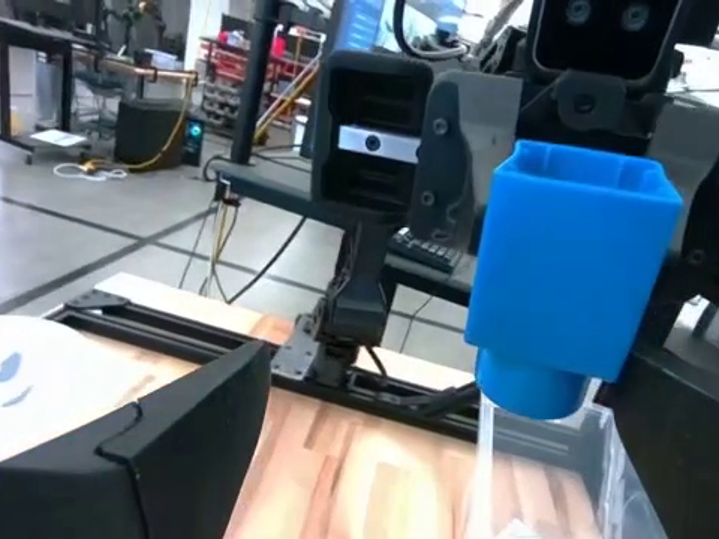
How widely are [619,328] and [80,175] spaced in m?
5.030

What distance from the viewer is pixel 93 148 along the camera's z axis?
4.915 m

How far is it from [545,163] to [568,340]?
0.039 meters

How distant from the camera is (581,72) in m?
0.158

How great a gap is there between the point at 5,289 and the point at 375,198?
2974 millimetres

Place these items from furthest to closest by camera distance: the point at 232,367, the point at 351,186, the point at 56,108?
the point at 56,108 > the point at 351,186 > the point at 232,367

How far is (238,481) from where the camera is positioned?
0.302ft

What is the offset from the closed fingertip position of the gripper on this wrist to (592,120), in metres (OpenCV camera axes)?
(0.062, -0.071, 0.051)

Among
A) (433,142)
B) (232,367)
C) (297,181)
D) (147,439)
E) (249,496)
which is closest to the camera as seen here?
(147,439)

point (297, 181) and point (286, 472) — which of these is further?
point (297, 181)

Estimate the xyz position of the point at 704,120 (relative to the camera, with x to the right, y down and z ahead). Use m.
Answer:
(0.099, -0.043, 0.132)

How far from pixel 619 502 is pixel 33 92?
6220 millimetres

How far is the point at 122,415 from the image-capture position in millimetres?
72

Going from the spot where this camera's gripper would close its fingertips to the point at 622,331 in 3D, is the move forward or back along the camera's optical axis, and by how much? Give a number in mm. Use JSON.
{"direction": "back", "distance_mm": 22}

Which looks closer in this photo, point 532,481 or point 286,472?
point 286,472

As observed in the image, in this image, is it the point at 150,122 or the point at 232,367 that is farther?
the point at 150,122

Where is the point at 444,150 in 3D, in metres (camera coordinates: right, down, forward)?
(0.028, -0.040, 0.160)

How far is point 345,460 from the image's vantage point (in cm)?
56.2

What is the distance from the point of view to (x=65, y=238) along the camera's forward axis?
324.9cm

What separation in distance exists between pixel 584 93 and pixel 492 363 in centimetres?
10.8

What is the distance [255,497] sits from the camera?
0.488 meters

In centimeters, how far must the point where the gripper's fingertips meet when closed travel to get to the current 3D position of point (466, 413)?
60.5

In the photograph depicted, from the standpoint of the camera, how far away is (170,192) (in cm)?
455.3

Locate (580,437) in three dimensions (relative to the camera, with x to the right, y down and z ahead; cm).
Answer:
(29.8, 22.8, 63.2)

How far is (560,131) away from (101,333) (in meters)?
0.693

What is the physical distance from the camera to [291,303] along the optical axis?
2.902 m

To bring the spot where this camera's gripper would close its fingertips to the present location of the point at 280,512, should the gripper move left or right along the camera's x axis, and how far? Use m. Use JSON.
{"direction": "left", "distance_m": 0.094}
